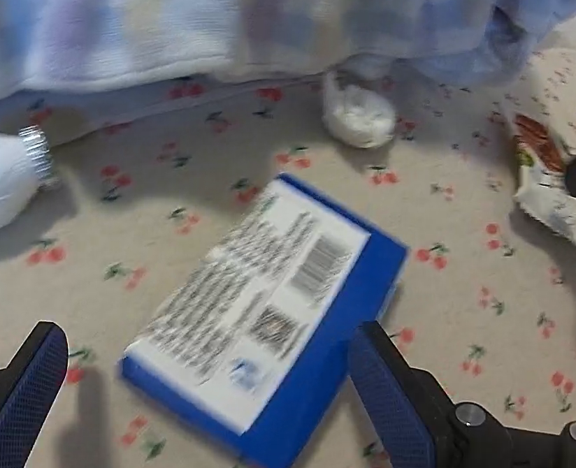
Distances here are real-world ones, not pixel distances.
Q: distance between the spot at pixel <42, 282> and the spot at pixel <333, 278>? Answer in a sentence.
Measured in 3D, the distance from the spot at pixel <42, 282> to the spot at pixel <333, 278> is 10.4cm.
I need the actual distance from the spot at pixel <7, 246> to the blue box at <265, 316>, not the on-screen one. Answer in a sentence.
The real-world distance between the spot at pixel <7, 246> and the blue box at <265, 316> is approximately 10.5cm.
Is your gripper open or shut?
Open
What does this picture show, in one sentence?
It shows a blue and white box lying on a cherry-patterned surface between your gripper fingers, with a soft pale cloth and a few small items around it.
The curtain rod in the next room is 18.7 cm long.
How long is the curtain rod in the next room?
18.7 cm
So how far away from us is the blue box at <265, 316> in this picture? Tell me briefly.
The blue box at <265, 316> is at a depth of 12.7cm.
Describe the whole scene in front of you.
A blue and white box with printed text and a barcode lies on a cream surface patterned with small red and green motifs, between two dark gripper fingers. A pale blue and lilac cloth runs along the top, with a small whitish object just below it. A white rounded object is partly visible at the left edge, and a shiny, crumpled packet is at the right.
